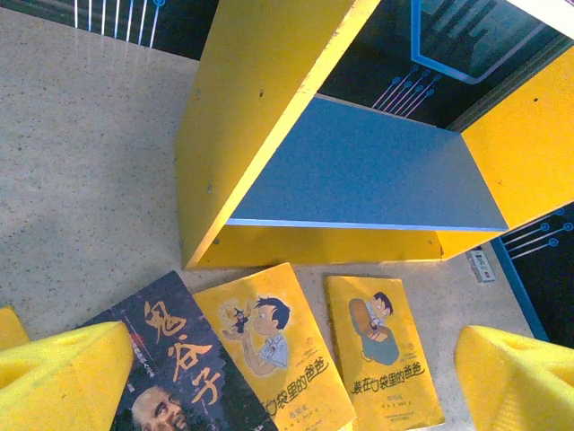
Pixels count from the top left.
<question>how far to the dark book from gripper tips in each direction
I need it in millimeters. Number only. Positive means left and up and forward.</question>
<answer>[108, -246, 169]</answer>
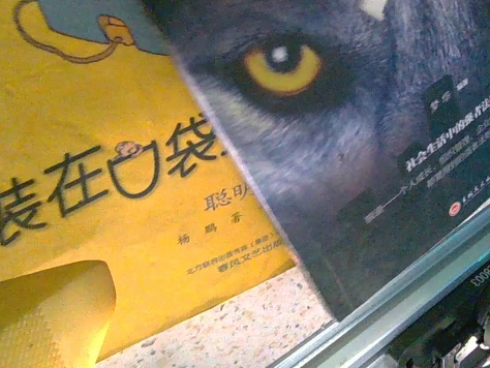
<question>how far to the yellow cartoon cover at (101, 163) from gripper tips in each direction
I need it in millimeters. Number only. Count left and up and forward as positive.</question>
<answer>[51, 22, 16]</answer>
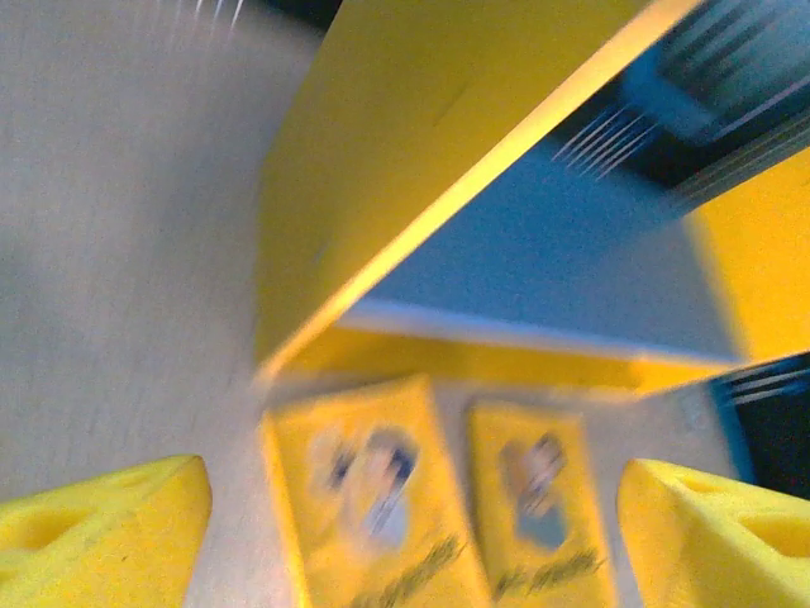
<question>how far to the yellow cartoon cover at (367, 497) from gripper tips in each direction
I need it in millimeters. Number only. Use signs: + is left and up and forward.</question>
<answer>[34, -231, 200]</answer>
